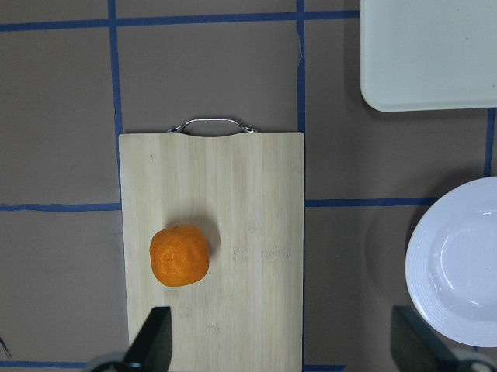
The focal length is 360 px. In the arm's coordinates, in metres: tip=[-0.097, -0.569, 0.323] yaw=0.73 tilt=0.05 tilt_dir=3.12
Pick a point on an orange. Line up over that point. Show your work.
Orange: pixel (178, 247)
Going straight down, the gripper lands at: (270, 211)
Gap right in the picture: about -0.108 m
Gap up in the picture: about -0.031 m
Picture right, in the arm's axes = (cos(yaw), sin(yaw)) = (cos(0.73), sin(0.73)) = (0.745, 0.667)
Picture up, in the arm's axes = (-sin(yaw), cos(yaw)) = (-0.667, 0.745)
Move = gap right * picture right + gap up * picture up = -0.108 * (0.745, 0.667) + (-0.031) * (-0.667, 0.745) = (-0.060, -0.095) m
Goal = tip + move = (-0.097, -0.569) + (-0.060, -0.095) = (-0.157, -0.664) m
Distance to move = sqrt((-0.060)^2 + (-0.095)^2) = 0.112 m
Lined up already (within 0.02 m)? 0.112 >= 0.02, so no
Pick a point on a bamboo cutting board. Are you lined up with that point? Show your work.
Bamboo cutting board: pixel (235, 186)
Going straight down, the gripper lands at: (270, 211)
Gap right in the picture: about -0.046 m
Gap up in the picture: about 0.034 m
Picture right, in the arm's axes = (cos(yaw), sin(yaw)) = (cos(0.73), sin(0.73)) = (0.745, 0.667)
Picture up, in the arm's axes = (-sin(yaw), cos(yaw)) = (-0.667, 0.745)
Move = gap right * picture right + gap up * picture up = -0.046 * (0.745, 0.667) + 0.034 * (-0.667, 0.745) = (-0.057, -0.005) m
Goal = tip + move = (-0.097, -0.569) + (-0.057, -0.005) = (-0.154, -0.574) m
Distance to move = sqrt((-0.057)^2 + (-0.005)^2) = 0.057 m
Lined up (within 0.02 m)? 0.057 >= 0.02, so no
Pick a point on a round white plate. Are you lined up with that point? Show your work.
Round white plate: pixel (451, 260)
Going straight down, the gripper lands at: (270, 211)
Gap right in the picture: about 0.235 m
Gap up in the picture: about -0.067 m
Picture right, in the arm's axes = (cos(yaw), sin(yaw)) = (cos(0.73), sin(0.73)) = (0.745, 0.667)
Picture up, in the arm's axes = (-sin(yaw), cos(yaw)) = (-0.667, 0.745)
Move = gap right * picture right + gap up * picture up = 0.235 * (0.745, 0.667) + (-0.067) * (-0.667, 0.745) = (0.220, 0.107) m
Goal = tip + move = (-0.097, -0.569) + (0.220, 0.107) = (0.123, -0.462) m
Distance to move = sqrt(0.220^2 + 0.107^2) = 0.245 m
Lined up (within 0.02 m)? 0.245 >= 0.02, so no
